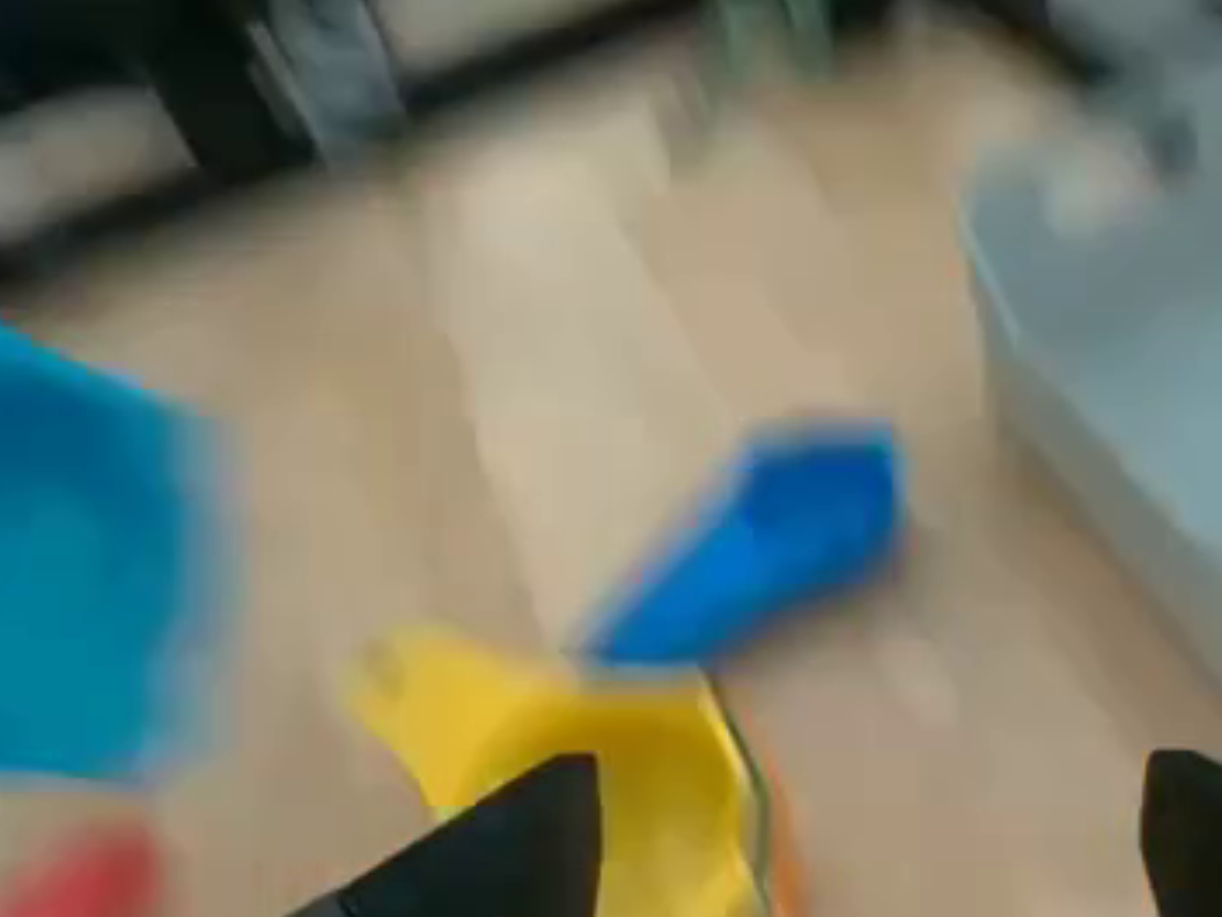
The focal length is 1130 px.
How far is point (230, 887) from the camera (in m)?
0.340
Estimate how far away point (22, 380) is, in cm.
17.4
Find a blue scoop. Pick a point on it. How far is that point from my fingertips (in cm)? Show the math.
Where the fingertips would meet: pixel (865, 796), depth ≈ 10.9 cm
Blue scoop: pixel (789, 540), depth ≈ 35.8 cm
Ahead = object depth − fingertip depth = 35.8 − 10.9 = 24.9 cm
Right of the fingertips ≈ 0.0 cm
Down from the fingertips ≈ -3.9 cm
Total distance = √(ahead² + right² + down²) = √(24.9² + 0.0² + (-3.9)²) = 25.2 cm
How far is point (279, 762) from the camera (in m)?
0.364
